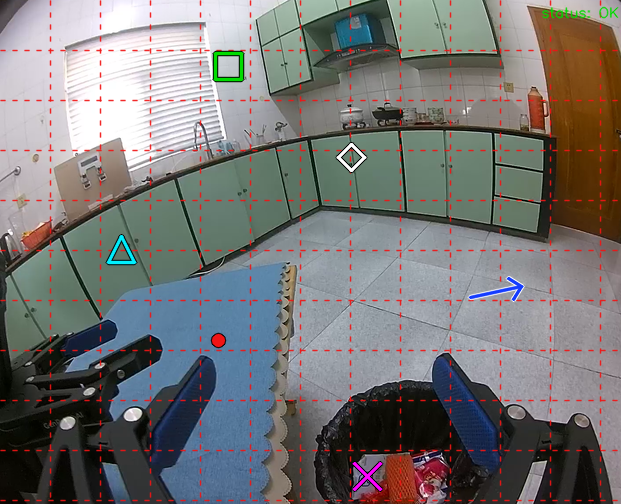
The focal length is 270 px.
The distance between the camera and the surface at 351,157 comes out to 2.25 metres.
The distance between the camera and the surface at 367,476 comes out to 0.42 metres.
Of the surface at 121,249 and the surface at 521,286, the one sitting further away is the surface at 121,249.
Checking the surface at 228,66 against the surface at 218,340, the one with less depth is the surface at 218,340.
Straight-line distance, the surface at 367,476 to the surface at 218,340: 0.43 metres.
